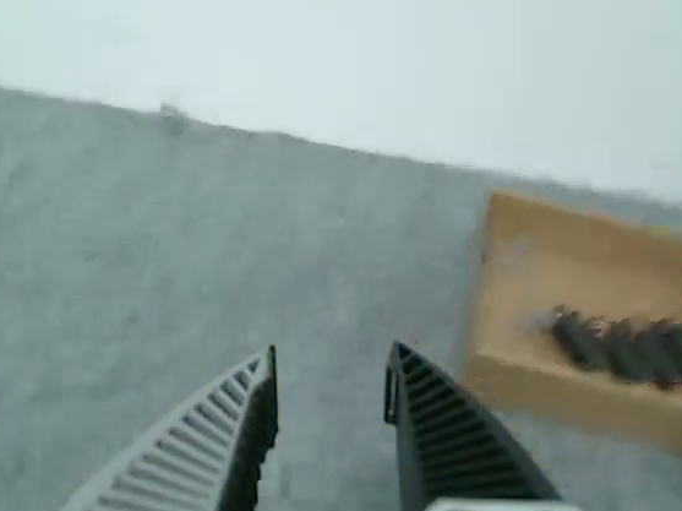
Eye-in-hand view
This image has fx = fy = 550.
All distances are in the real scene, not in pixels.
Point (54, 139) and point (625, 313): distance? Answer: Looks like 17.0 in.
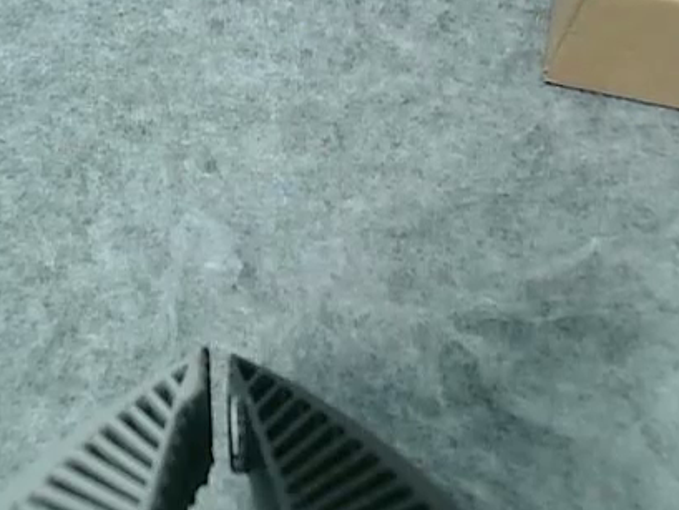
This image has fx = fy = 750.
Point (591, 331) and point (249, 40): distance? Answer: Looks like 5.2 in.
